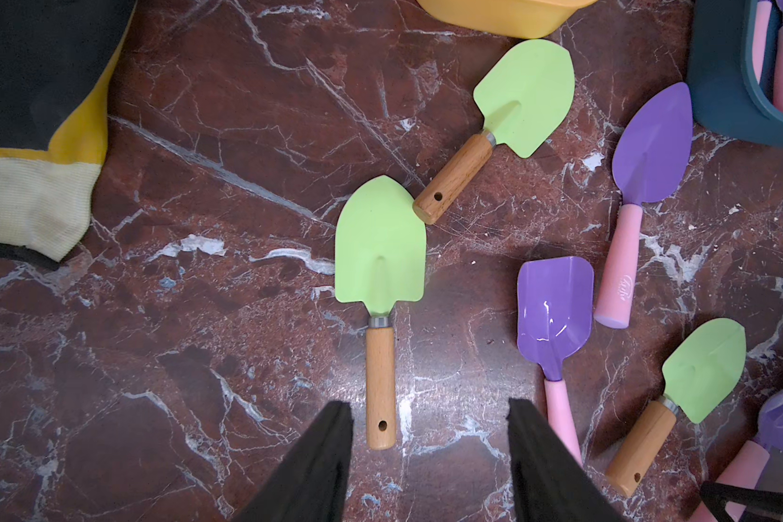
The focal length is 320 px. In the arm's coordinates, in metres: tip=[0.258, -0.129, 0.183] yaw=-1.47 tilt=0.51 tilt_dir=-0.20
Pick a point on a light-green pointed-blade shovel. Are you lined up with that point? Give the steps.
Light-green pointed-blade shovel: pixel (381, 234)
Where the gripper would land: (394, 305)
Offset right in the picture ≈ -0.011 m
Offset up in the picture ≈ 0.054 m
Picture right, in the arm's axes = (cos(yaw), sin(yaw)) = (cos(-1.47), sin(-1.47)) = (0.101, -0.995)
Picture up, in the arm's axes = (-sin(yaw), cos(yaw)) = (0.995, 0.101)
Move = offset right × picture right + offset up × picture up = -0.011 × (0.101, -0.995) + 0.054 × (0.995, 0.101) = (0.053, 0.016) m
Target = tip + move = (0.258, -0.129) + (0.053, 0.016) = (0.311, -0.113) m
Length of the move = √(0.053² + 0.016²) = 0.055 m
Lined up (within 0.02 m)? 0.055 ≥ 0.02, so no
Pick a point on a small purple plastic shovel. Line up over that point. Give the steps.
Small purple plastic shovel: pixel (655, 142)
Where the gripper would land: (394, 305)
Offset right in the picture ≈ 0.239 m
Offset up in the picture ≈ 0.134 m
Picture right, in the arm's axes = (cos(yaw), sin(yaw)) = (cos(-1.47), sin(-1.47)) = (0.101, -0.995)
Picture up, in the arm's axes = (-sin(yaw), cos(yaw)) = (0.995, 0.101)
Move = offset right × picture right + offset up × picture up = 0.239 × (0.101, -0.995) + 0.134 × (0.995, 0.101) = (0.157, -0.224) m
Target = tip + move = (0.258, -0.129) + (0.157, -0.224) = (0.415, -0.353) m
Length of the move = √(0.157² + (-0.224)²) = 0.274 m
Lined up already (within 0.02 m)? 0.274 ≥ 0.02, so no
